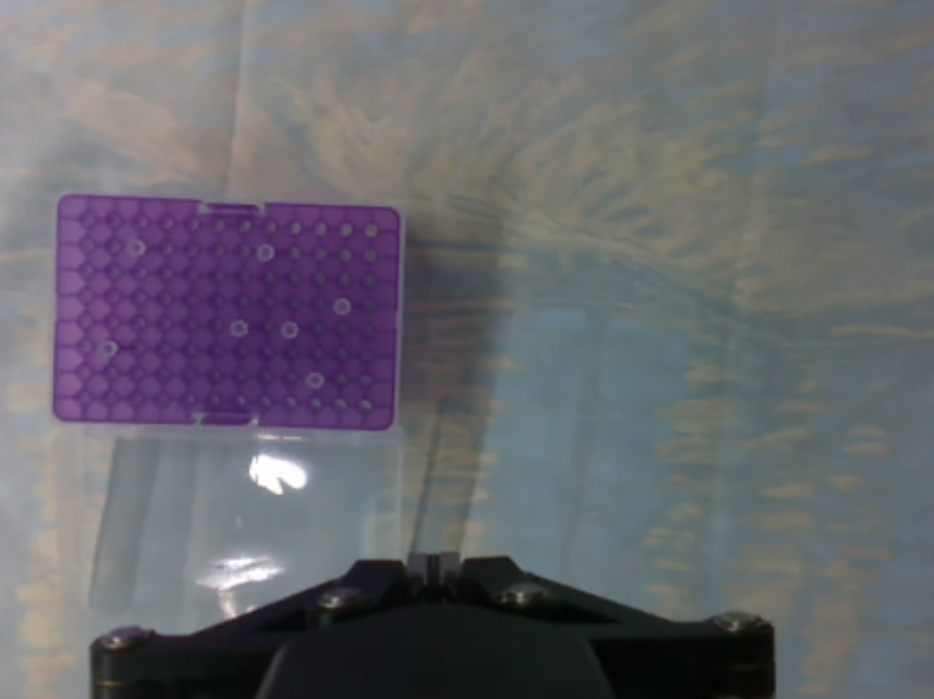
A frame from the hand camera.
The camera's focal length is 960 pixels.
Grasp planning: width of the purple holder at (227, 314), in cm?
8 cm wide.
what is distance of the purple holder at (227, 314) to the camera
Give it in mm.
The depth is 339 mm.
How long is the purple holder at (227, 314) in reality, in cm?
I'd say 12 cm.
